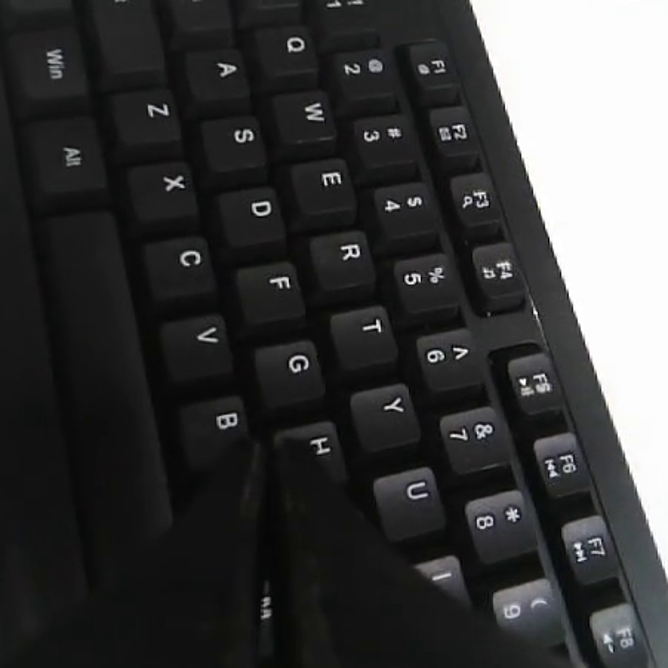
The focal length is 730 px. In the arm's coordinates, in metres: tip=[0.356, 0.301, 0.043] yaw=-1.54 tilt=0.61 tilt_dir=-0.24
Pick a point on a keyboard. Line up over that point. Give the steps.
Keyboard: at (236, 221)
Spot straight below the gripper: (233, 522)
Error right in the image ≈ -0.001 m
Error up in the image ≈ 0.068 m
Image right, in the arm's axes = (cos(yaw), sin(yaw)) = (cos(-1.54), sin(-1.54)) = (0.031, -1.000)
Image up, in the arm's axes = (-sin(yaw), cos(yaw)) = (1.000, 0.031)
Move = error right × image right + error up × image up = -0.001 × (0.031, -1.000) + 0.068 × (1.000, 0.031) = (0.068, 0.003) m
Goal = tip + move = (0.356, 0.301) + (0.068, 0.003) = (0.424, 0.304) m
Distance to move = √(0.068² + 0.003²) = 0.068 m
Lined up before moving (within 0.02 m)? 0.068 ≥ 0.02, so no
